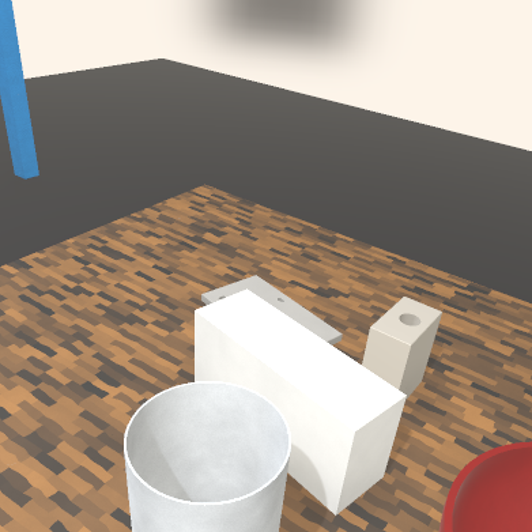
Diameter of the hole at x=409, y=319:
1.8 centimeters
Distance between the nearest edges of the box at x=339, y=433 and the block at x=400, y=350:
5.0 centimeters
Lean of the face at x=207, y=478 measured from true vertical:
0°
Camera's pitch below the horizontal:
29°
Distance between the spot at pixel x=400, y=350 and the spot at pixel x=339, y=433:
11.4 centimeters
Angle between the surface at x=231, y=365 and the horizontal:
90°
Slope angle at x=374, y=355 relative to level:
90°
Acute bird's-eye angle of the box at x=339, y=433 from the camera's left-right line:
48°
